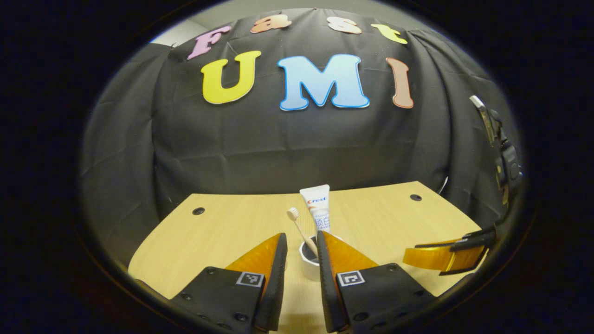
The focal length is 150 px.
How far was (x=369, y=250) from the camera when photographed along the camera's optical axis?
0.897 ft

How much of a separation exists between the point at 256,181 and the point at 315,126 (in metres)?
0.398

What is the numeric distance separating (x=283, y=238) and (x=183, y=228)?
514 millimetres

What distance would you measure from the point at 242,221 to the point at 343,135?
57.5cm

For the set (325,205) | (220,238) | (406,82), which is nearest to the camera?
(325,205)

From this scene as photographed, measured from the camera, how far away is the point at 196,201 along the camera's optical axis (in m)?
0.590

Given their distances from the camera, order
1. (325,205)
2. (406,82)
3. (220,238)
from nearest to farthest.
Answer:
(325,205) < (220,238) < (406,82)

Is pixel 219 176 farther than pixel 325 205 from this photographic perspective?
Yes

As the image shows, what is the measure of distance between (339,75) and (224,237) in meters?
0.848

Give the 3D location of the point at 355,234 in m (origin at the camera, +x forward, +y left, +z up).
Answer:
(0.333, -0.151, -0.194)

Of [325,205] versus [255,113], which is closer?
[325,205]

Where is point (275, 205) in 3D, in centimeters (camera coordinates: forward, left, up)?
(57.4, 8.9, -16.2)

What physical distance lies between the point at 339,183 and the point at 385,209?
0.300m

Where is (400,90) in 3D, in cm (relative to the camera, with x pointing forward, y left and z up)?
(51.0, -51.4, 45.2)

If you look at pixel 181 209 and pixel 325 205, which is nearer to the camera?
pixel 325 205

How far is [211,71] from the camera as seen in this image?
0.493m

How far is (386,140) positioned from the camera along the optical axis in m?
0.616

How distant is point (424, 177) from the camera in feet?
2.276

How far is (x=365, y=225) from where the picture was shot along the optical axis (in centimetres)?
36.6

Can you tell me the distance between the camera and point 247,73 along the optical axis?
1.704 feet

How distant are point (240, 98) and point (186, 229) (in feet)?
2.157

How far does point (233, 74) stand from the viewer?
524 mm

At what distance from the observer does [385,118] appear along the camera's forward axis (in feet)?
1.882
